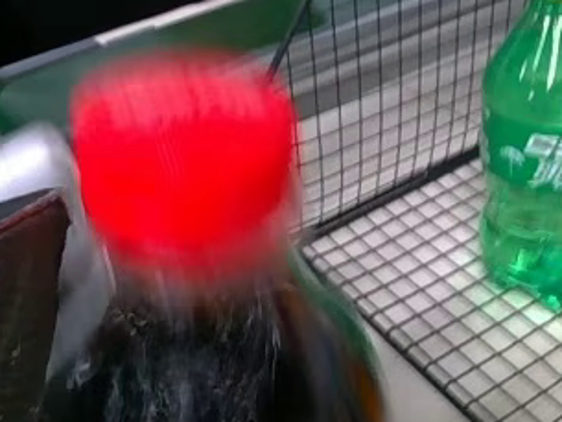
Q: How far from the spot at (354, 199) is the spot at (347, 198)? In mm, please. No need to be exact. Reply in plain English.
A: approx 5 millimetres
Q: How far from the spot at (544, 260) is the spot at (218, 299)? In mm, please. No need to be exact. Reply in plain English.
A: approx 237 millimetres
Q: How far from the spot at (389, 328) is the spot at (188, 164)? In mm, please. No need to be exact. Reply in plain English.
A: approx 248 millimetres
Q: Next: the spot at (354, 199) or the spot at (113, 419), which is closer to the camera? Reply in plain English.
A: Going with the spot at (113, 419).
